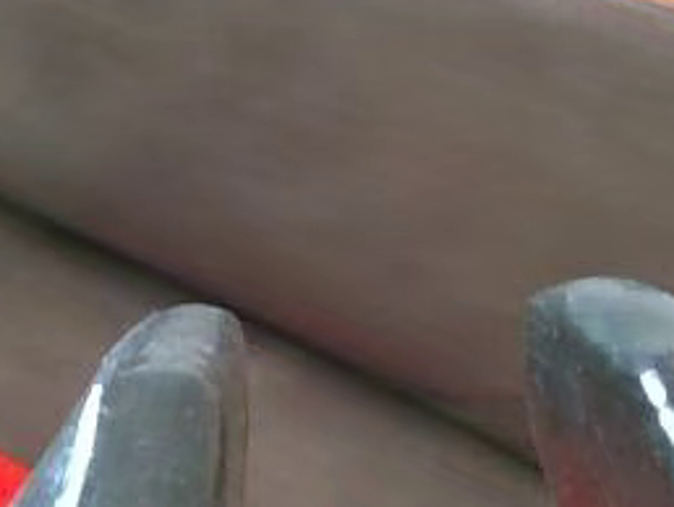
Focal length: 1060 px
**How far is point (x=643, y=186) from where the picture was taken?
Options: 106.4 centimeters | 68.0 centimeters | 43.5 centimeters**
43.5 centimeters

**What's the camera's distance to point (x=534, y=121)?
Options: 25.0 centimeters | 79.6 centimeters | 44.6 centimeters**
44.6 centimeters

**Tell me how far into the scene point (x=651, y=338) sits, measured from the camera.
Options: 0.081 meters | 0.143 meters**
0.081 meters

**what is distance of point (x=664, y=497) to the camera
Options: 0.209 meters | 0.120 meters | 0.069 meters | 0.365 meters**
0.069 meters

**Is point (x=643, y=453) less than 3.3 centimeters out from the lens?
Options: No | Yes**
No

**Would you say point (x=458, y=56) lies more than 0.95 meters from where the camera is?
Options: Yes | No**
No

